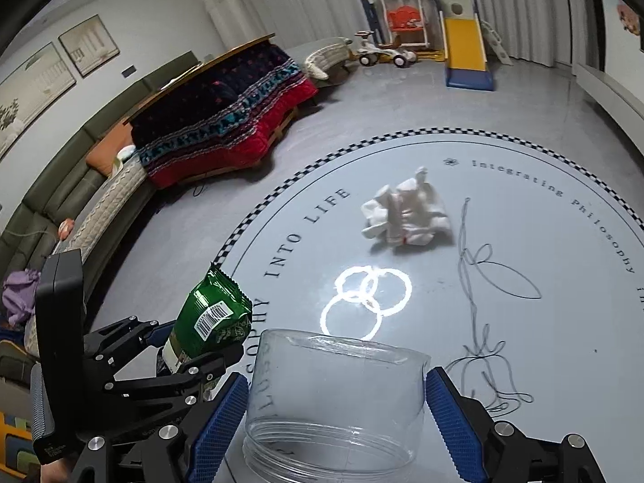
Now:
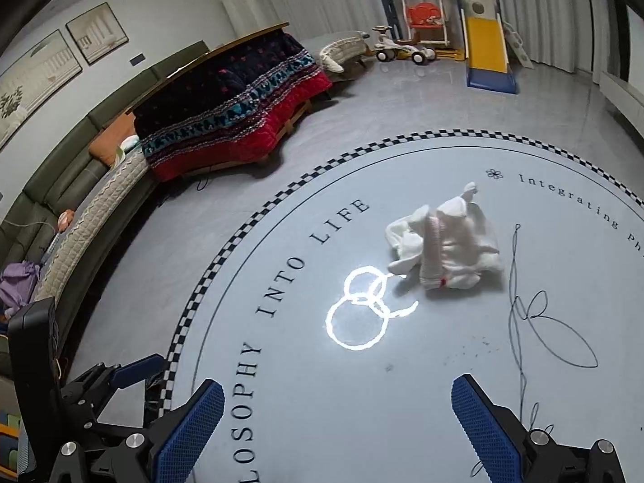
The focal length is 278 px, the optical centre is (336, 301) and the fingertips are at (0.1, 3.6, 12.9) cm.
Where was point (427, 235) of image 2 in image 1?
[390, 207]
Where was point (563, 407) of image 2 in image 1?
[512, 329]
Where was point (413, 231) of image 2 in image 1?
[381, 207]
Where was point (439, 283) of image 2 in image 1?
[401, 241]
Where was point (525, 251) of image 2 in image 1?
[473, 216]
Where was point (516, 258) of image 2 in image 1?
[465, 222]
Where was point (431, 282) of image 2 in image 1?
[396, 241]
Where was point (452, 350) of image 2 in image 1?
[413, 289]
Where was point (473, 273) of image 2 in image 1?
[428, 232]
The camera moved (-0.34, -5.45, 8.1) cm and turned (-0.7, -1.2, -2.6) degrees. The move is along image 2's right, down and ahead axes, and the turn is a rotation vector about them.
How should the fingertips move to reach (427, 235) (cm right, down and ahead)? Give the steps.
In image 1: (390, 207)
Lens distortion: too large to triangulate
Depth ~ 22.2 cm
Right of the camera ~ 7.7 cm
Down from the camera ~ -5.6 cm
Offset = (right, down, depth) - fingertips = (7.7, -5.6, 22.2) - (0.1, 3.6, 12.9) = (7.6, -9.2, 9.3) cm
Would the fingertips close on that exact spot? no
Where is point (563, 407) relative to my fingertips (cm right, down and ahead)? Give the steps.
In image 1: (512, 329)
Lens distortion: too large to triangulate
Depth ~ 15.9 cm
Right of the camera ~ 18.8 cm
Down from the camera ~ 8.8 cm
Offset = (right, down, depth) - fingertips = (18.8, 8.8, 15.9) - (0.1, 3.6, 12.9) = (18.7, 5.2, 3.0) cm
Would the fingertips close on that exact spot? no
